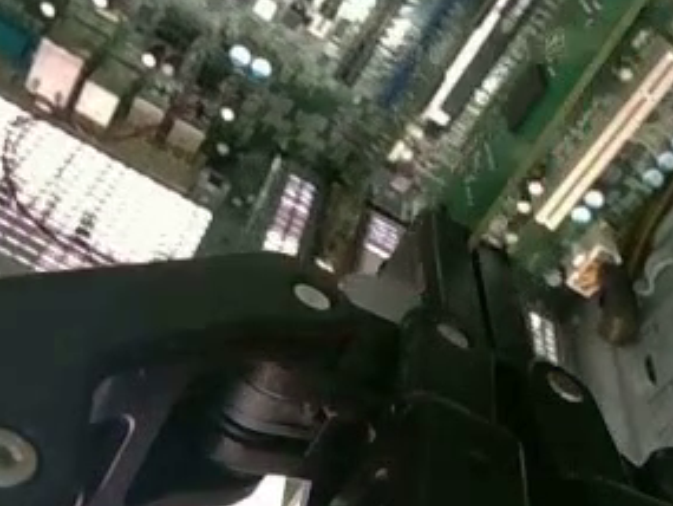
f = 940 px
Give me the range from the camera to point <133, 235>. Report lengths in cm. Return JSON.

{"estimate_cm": 34.2}

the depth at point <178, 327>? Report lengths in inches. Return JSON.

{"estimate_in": 3.9}

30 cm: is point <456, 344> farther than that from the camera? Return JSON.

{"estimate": false}

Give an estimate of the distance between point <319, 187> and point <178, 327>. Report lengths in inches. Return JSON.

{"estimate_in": 11.8}

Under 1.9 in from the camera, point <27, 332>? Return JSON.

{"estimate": false}

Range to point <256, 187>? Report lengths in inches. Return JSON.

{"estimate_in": 15.8}

